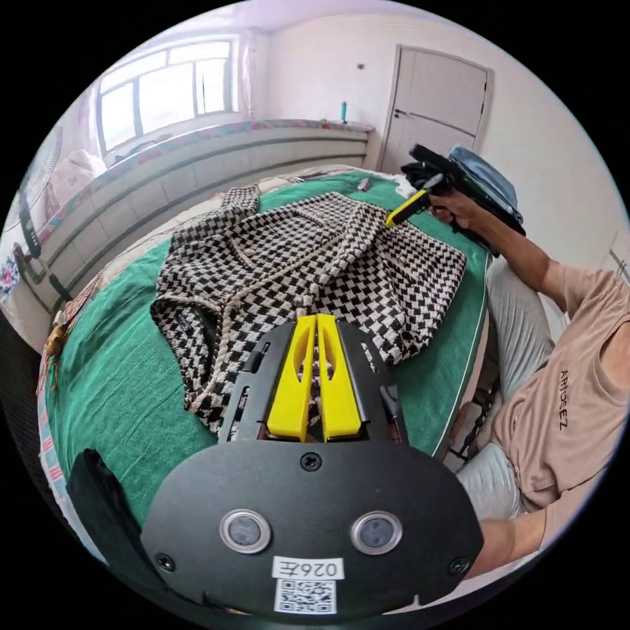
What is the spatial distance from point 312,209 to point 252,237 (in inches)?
7.91

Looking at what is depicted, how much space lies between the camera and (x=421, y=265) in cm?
36.9

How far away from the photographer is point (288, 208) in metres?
0.456

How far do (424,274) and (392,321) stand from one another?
192mm

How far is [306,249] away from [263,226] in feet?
0.472

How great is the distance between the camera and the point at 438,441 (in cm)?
18.6

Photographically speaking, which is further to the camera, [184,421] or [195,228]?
[195,228]

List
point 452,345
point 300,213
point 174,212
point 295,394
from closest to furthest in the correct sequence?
1. point 295,394
2. point 452,345
3. point 300,213
4. point 174,212

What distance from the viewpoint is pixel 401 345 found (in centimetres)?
23.0

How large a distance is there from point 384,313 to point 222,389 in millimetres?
236

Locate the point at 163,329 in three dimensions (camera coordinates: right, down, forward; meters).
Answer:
(-0.260, 0.017, 0.241)

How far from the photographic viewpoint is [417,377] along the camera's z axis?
240 millimetres

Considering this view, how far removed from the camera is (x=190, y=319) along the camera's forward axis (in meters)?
0.252

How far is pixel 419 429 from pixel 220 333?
0.987 ft

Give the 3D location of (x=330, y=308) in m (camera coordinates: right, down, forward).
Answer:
(0.017, -0.017, 0.276)

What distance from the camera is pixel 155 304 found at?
245 mm

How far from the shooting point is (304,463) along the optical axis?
1.84 inches

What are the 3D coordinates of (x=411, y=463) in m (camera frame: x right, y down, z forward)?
(0.029, 0.046, 0.043)

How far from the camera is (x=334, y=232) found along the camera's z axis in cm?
40.1

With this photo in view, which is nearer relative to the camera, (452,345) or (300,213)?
(452,345)

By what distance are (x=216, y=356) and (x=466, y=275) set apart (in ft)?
1.873

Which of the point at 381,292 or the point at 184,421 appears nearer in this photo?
the point at 184,421

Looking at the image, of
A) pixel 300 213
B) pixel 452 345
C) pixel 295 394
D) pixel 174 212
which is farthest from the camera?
pixel 174 212
